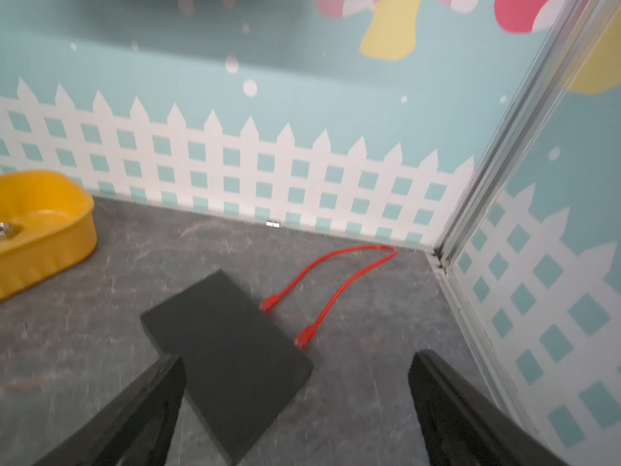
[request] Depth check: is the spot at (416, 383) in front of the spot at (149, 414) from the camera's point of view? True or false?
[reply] False.
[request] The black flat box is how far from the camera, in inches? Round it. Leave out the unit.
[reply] 10
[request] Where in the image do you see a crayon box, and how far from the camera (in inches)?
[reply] No crayon box visible.
